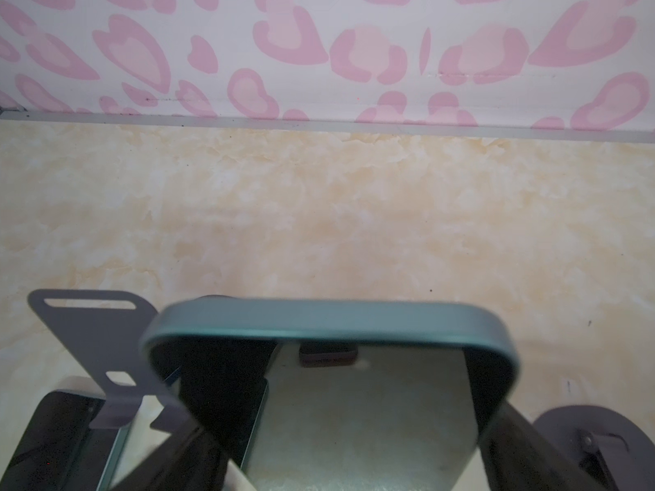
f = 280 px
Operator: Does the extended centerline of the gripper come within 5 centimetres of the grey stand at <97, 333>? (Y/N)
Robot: N
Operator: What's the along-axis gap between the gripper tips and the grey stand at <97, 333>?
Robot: 3.8 centimetres
